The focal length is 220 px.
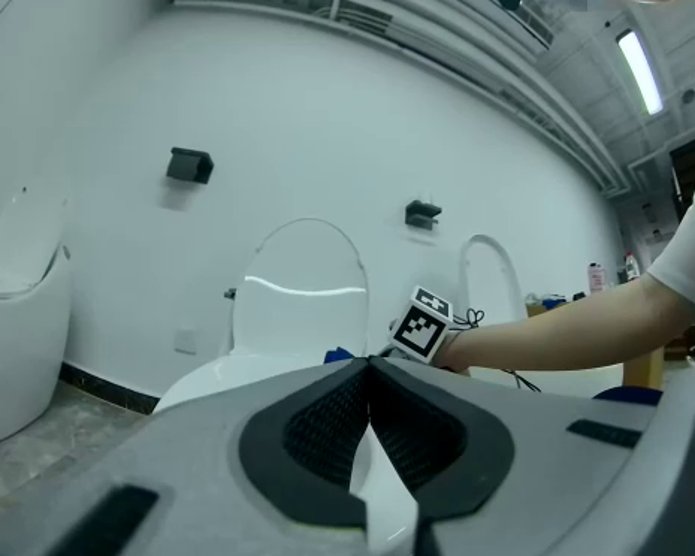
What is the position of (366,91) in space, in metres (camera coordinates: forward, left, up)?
(1.119, -0.110, 1.151)

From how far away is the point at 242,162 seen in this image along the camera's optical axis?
897 millimetres

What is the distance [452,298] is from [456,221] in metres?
0.441

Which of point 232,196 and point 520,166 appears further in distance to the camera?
point 520,166

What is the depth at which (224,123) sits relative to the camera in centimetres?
88.2

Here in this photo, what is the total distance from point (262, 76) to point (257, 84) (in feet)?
0.235

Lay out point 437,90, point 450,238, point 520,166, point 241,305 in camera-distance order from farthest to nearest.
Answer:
point 520,166 > point 437,90 > point 450,238 > point 241,305

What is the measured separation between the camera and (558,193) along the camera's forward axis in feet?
5.427

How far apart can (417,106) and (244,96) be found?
1099mm

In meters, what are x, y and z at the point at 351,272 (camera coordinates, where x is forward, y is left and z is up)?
(0.649, -0.013, 0.015)

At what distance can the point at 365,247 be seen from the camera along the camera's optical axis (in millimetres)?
1019

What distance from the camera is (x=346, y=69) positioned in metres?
1.099

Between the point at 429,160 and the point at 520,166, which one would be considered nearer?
the point at 429,160

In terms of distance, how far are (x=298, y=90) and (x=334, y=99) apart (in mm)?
213

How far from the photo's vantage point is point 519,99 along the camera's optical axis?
1.433 metres

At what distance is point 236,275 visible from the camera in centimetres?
86.1

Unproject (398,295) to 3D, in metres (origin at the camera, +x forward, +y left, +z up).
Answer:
(1.041, -0.236, -0.083)

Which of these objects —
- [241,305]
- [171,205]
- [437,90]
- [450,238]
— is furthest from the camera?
[437,90]

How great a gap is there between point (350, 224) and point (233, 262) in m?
0.527

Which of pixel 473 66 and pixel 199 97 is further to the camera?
pixel 473 66

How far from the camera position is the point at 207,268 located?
831mm

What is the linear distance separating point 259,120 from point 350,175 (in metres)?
0.550

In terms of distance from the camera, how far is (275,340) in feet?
1.831
